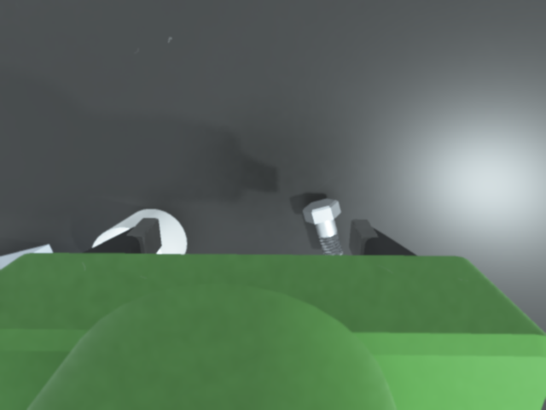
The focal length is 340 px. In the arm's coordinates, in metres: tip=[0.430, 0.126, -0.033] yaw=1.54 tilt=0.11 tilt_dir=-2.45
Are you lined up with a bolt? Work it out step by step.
Bolt: pixel (325, 224)
Spot straight below the gripper: (268, 198)
Gap right in the picture ≈ 0.034 m
Gap up in the picture ≈ -0.011 m
Picture right, in the arm's axes = (cos(yaw), sin(yaw)) = (cos(1.54), sin(1.54)) = (0.031, 1.000)
Picture up, in the arm's axes = (-sin(yaw), cos(yaw)) = (-1.000, 0.031)
Move = gap right · picture right + gap up · picture up = 0.034 · (0.031, 1.000) + (-0.011) · (-1.000, 0.031) = (0.012, 0.034) m
New position = tip + move = (0.430, 0.126) + (0.012, 0.034) = (0.442, 0.160) m
Length of the move = √(0.012² + 0.034²) = 0.036 m
Lined up (within 0.02 m)? 0.036 ≥ 0.02, so no
